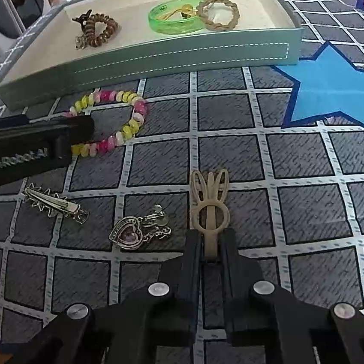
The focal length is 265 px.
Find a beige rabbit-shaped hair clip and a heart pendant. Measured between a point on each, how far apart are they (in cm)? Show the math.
Beige rabbit-shaped hair clip: at (211, 199), depth ≈ 14.0 cm
Heart pendant: at (136, 232), depth ≈ 13.5 cm
Difference in the image plane ≈ 4.4 cm
Depth difference = 14.0 − 13.5 = 0.5 cm
Total distance = √(difference in the image plane² + depth difference²) = √(4.4² + 0.5²) = 4.4 cm
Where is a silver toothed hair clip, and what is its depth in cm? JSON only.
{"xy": [54, 204], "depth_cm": 14.6}
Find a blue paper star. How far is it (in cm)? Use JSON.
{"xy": [337, 92], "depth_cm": 18.3}
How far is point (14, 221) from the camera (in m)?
0.147
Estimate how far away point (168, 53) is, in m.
0.189
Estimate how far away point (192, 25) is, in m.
0.237
